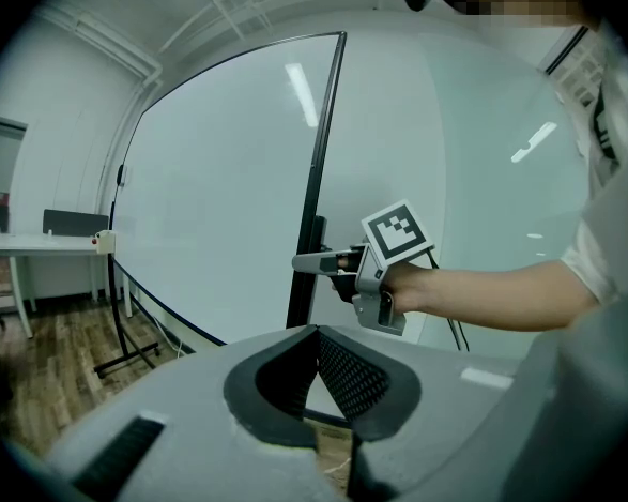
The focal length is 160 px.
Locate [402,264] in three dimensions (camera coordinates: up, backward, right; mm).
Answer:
(-18, -187, 112)

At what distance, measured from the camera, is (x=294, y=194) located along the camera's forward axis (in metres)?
0.277

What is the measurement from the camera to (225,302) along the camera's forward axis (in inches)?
12.90

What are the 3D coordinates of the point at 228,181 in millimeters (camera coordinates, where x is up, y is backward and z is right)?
(152, -315, -188)

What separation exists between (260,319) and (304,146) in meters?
0.349

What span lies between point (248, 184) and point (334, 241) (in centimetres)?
40.7

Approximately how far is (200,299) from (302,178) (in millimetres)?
369

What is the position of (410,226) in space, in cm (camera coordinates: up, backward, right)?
(2.8, -16.9, 11.1)

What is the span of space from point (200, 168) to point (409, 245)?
47.6 cm

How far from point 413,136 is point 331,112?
0.387m

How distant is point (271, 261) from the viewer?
29.5 centimetres

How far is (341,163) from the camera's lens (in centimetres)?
60.7

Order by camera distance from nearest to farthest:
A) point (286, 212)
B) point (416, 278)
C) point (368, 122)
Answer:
point (416, 278), point (286, 212), point (368, 122)

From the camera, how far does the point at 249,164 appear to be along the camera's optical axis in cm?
30.1

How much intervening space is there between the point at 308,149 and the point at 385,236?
0.214m

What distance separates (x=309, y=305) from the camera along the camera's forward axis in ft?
0.909

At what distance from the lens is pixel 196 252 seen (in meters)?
0.344

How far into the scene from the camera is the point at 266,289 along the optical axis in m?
0.299

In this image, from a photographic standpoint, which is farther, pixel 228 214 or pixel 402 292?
pixel 228 214

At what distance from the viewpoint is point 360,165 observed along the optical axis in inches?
22.48

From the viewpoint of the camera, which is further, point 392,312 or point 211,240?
point 211,240

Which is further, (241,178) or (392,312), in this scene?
(241,178)

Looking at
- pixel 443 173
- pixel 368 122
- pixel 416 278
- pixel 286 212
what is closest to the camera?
pixel 416 278
